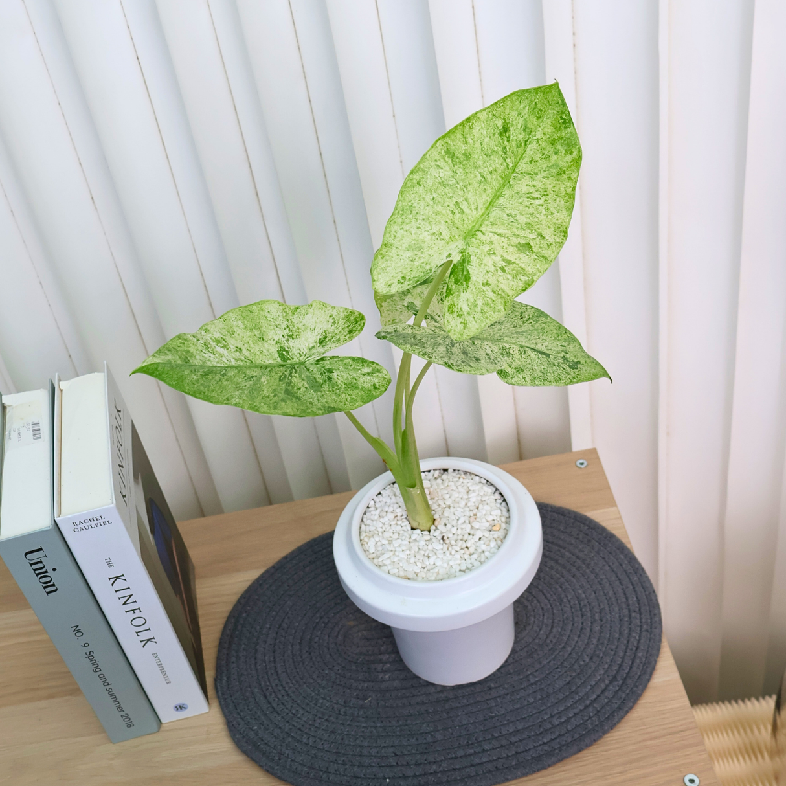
### what depth is the white ceramic pot located at (x=447, y=606) at
(a) 119mm
(b) 440mm
(c) 845mm
(d) 229mm
(c) 845mm

### Taking depth into account, what's the distance between the book located at (x=127, y=543) and the white ceramic pot located at (x=447, y=606)?
(a) 166mm
(b) 246mm
(b) 246mm

### how long is the book located at (x=127, y=543)
(a) 282mm
(b) 534mm
(a) 282mm

### I'd like to know the width of the white ceramic pot located at (x=447, y=606).
(a) 354mm
(b) 691mm
(c) 182mm
(c) 182mm

### What depth would a depth sensor at the camera report for the book located at (x=127, y=543)?
(a) 3192mm
(b) 824mm
(c) 6283mm
(d) 1621mm
(b) 824mm

